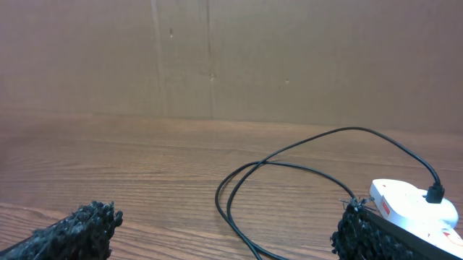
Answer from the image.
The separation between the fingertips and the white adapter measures 278 millimeters.
